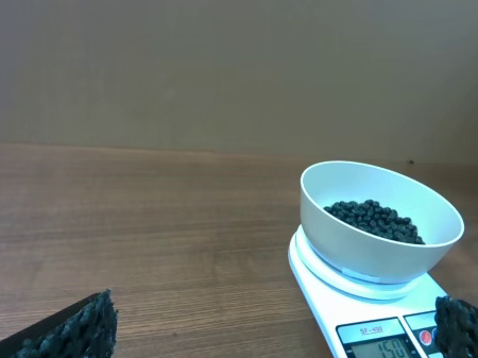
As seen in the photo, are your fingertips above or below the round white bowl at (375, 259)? below
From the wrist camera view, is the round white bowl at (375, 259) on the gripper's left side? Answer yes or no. no
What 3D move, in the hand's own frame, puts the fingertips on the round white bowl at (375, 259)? 0.079 m right, 0.109 m down, 0.168 m forward
